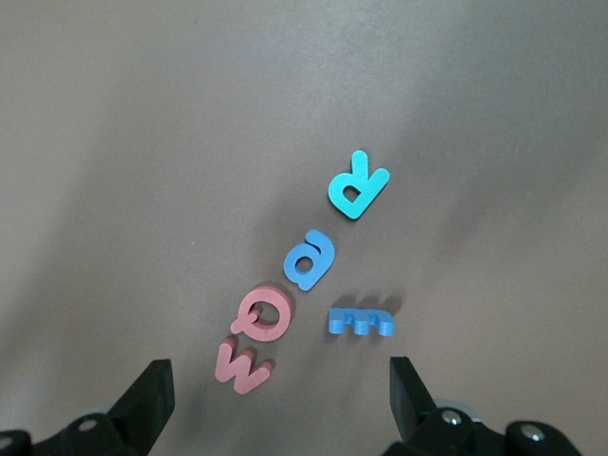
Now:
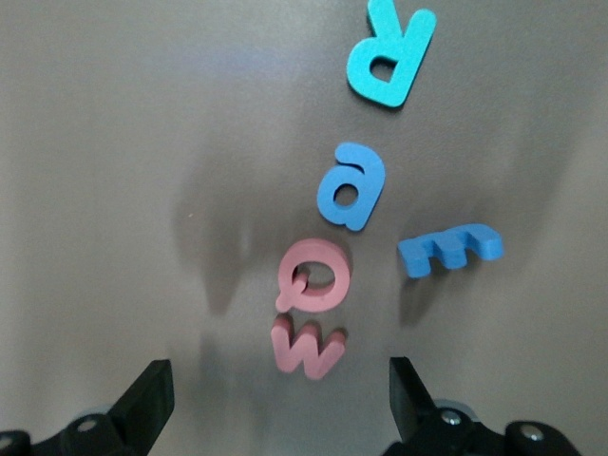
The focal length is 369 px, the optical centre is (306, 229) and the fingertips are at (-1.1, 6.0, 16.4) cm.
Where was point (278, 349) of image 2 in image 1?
[220, 361]
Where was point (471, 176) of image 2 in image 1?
[389, 278]
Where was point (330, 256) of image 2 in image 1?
[280, 302]
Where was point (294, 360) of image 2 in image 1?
[229, 374]
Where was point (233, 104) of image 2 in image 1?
[250, 181]
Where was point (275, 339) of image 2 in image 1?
[220, 353]
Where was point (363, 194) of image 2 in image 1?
[316, 267]
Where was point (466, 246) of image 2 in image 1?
[373, 324]
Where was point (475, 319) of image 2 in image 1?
[368, 380]
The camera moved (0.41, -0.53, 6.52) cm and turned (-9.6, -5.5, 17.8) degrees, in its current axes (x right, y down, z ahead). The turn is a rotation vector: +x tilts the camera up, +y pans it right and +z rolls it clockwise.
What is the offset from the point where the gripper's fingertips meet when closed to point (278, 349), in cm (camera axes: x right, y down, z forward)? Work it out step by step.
Same point in image 1: (220, 361)
Lens distortion: small
With the camera's turn undone = (220, 361) rotated by (9.6, 5.5, -17.8) degrees = (292, 307)
Shift in y = 307 - 349 = -42 px
Pixels from centre = 307 - 229 = 78 px
Depth = (focal length × move down - pixels from centre × move ahead) / shift = (369 × (-0.53) - 78 × 6.52) / (-42) = (-195.57 - 508.56) / (-42) = -704.13 / (-42) = 16.8 cm
Right of the camera = (x - centre x) × depth / focal length = (278 - 306) × 16.8 / 369 = -1.3 cm
Down from the camera = (y - centre y) × depth / focal length = (349 - 229) × 16.8 / 369 = 5.5 cm
From the fingertips = (right, down, depth) - fingertips = (-1.3, 5.5, 16.8) - (-1.1, 6.0, 16.4) = (-0.2, -0.5, 0.4) cm
Would the fingertips close on that exact spot? yes
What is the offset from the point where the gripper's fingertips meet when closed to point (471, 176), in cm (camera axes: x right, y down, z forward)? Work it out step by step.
Same point in image 1: (389, 278)
Lens distortion: small
With the camera's turn undone = (389, 278) rotated by (9.6, 5.5, -17.8) degrees = (428, 183)
Shift in x = 428 - 471 = -43 px
Pixels from centre = 428 - 306 = 122 px
Depth = (focal length × move right - pixels from centre × move ahead) / shift = (369 × 0.41 - 122 × 6.52) / (-43) = (151.29 - 795.44) / (-43) = -644.15 / (-43) = 15.0 cm
Right of the camera = (x - centre x) × depth / focal length = (471 - 306) × 15.0 / 369 = 6.7 cm
Down from the camera = (y - centre y) × depth / focal length = (176 - 229) × 15.0 / 369 = -2.2 cm
From the fingertips = (right, down, depth) - fingertips = (6.7, -2.2, 15.0) - (-1.1, 6.0, 16.4) = (7.8, -8.2, -1.4) cm
Would the fingertips close on that exact spot? no
